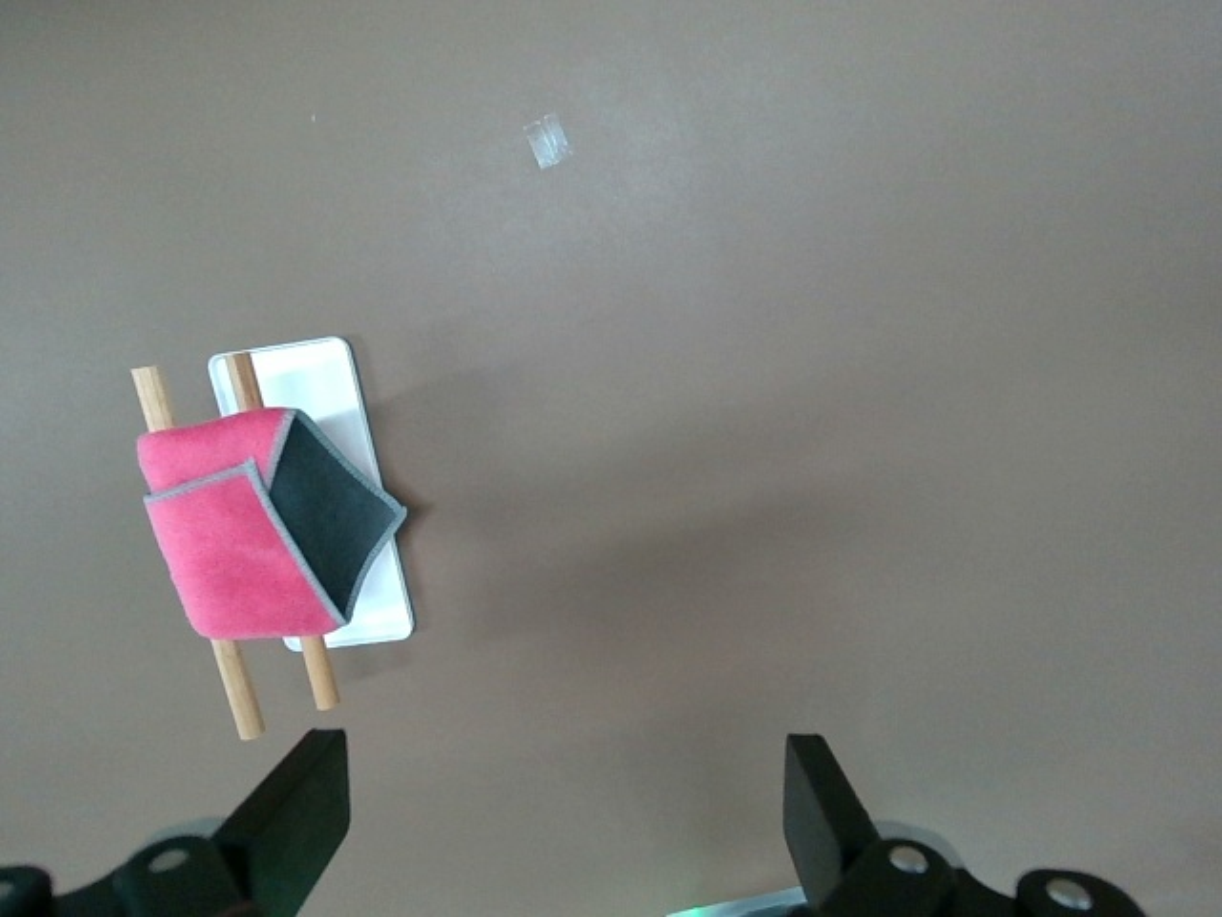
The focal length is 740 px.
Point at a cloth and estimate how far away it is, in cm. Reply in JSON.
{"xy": [270, 526], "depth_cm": 45.0}
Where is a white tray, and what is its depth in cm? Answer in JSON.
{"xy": [308, 373], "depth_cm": 54.3}
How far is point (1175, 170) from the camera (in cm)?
49.4
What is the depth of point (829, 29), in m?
0.48
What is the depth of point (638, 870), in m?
0.64
